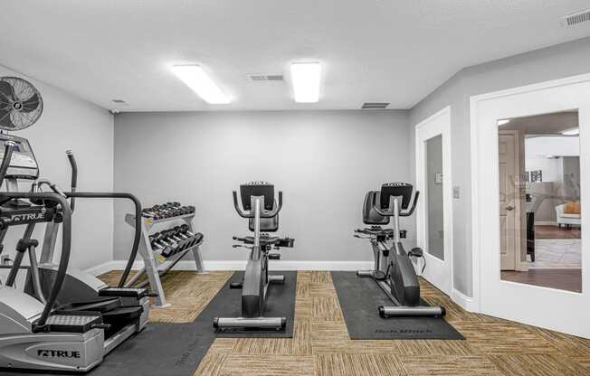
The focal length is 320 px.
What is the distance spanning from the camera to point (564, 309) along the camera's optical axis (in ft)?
9.29

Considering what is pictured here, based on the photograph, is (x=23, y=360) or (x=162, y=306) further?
(x=162, y=306)

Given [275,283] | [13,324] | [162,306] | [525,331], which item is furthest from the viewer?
[275,283]

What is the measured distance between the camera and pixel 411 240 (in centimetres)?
507

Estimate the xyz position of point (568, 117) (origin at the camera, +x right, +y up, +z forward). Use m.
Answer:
(2.49, 0.64, 2.87)

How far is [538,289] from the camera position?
2.98m

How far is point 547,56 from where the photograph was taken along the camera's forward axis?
292 centimetres

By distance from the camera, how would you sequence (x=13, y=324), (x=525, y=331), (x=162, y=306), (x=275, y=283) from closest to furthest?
(x=13, y=324)
(x=525, y=331)
(x=162, y=306)
(x=275, y=283)

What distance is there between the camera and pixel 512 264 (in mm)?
3205

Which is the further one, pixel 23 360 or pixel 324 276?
pixel 324 276

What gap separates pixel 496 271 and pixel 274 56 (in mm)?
3112

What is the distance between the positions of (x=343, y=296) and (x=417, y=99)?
9.63 ft

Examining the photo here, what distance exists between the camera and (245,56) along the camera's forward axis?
3.08m

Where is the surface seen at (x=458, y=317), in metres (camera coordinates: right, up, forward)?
(1.65, -1.31, 3.19)

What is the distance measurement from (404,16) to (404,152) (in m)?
2.95

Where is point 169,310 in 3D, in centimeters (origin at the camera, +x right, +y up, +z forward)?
(-136, -133, 342)

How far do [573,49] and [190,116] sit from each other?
188 inches

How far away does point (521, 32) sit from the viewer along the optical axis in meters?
2.62

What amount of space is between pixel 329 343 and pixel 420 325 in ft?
3.10

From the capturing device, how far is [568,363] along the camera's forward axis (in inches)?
92.7

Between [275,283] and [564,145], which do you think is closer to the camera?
[564,145]

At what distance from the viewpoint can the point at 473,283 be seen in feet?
10.9

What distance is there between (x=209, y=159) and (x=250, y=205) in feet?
6.55
